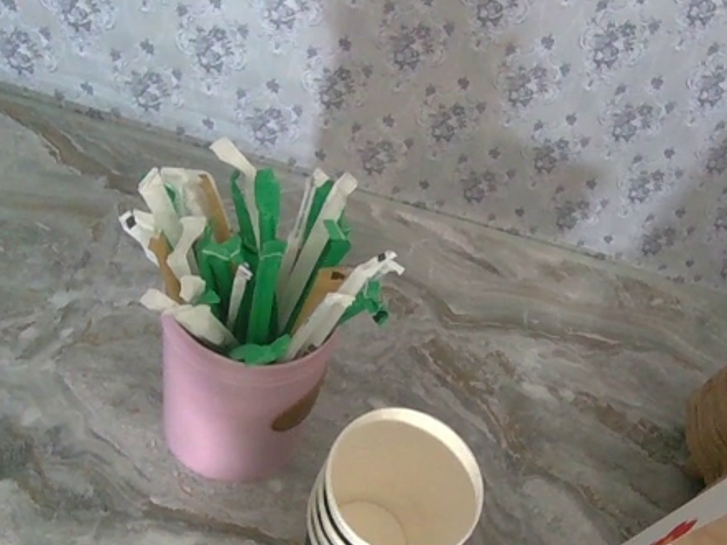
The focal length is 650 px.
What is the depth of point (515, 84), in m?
0.624
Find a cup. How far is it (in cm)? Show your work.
Position in the image: (236, 415)
Edge pixels: (163, 393), (308, 413)
Apparent size = sqrt((308 - 163)^2 + (413 - 393)^2) = 146 px
Actual size: about 9.5 cm
Depth = focal length * actual size / apparent size = 650 * 9.5 / 146 = 42.3 cm
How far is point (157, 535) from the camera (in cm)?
43.8
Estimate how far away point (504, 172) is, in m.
0.706
